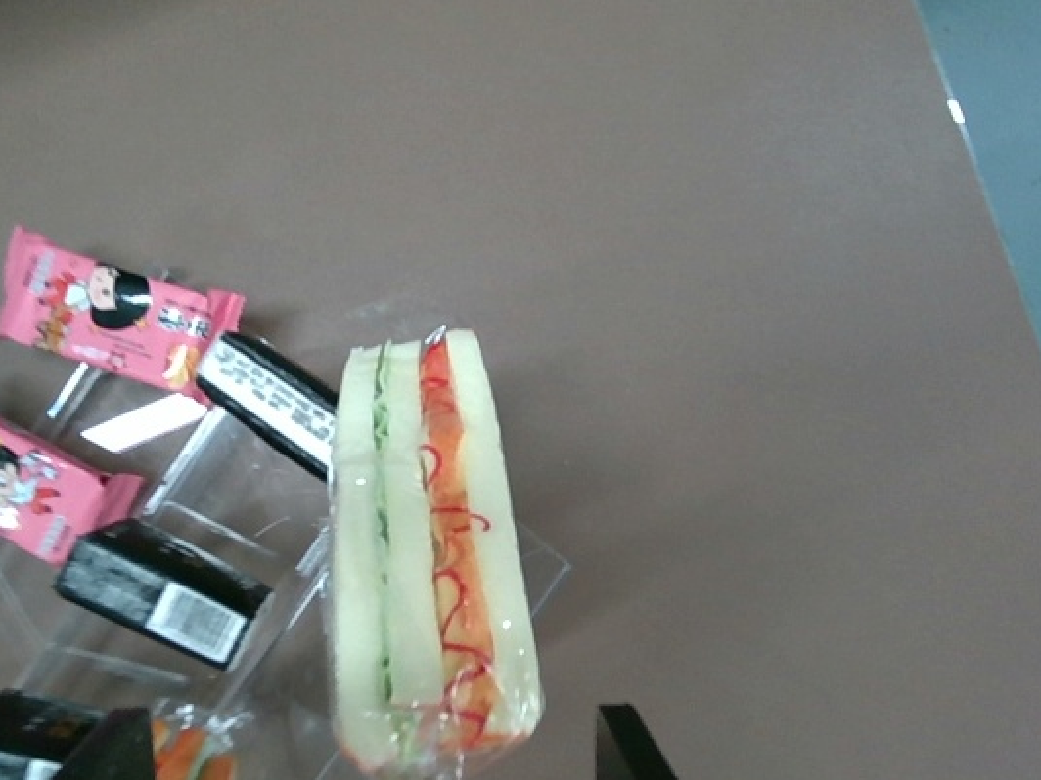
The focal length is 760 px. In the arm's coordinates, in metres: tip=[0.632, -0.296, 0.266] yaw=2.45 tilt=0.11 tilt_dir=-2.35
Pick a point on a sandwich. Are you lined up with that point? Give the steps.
Sandwich: at (433, 552)
Where the gripper would land: (389, 670)
Offset right in the image ≈ 0.012 m
Offset up in the image ≈ 0.025 m
Image right, in the arm's axes = (cos(yaw), sin(yaw)) = (cos(2.45), sin(2.45)) = (-0.770, 0.638)
Image up, in the arm's axes = (-sin(yaw), cos(yaw)) = (-0.638, -0.770)
Move = offset right * image right + offset up * image up = 0.012 * (-0.770, 0.638) + 0.025 * (-0.638, -0.770) = (-0.025, -0.012) m
Target = tip + move = (0.632, -0.296) + (-0.025, -0.012) = (0.607, -0.308) m
Distance to move = sqrt((-0.025)^2 + (-0.012)^2) = 0.028 m
Lined up (within 0.02 m)? 0.028 >= 0.02, so no
